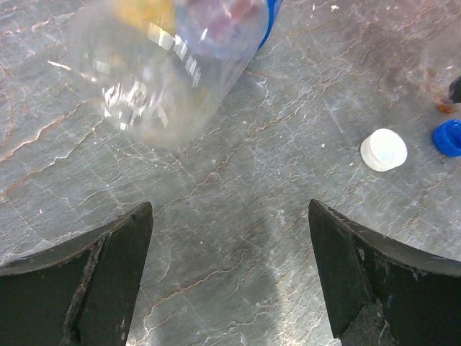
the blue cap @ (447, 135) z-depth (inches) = 9.3
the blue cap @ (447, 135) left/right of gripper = right
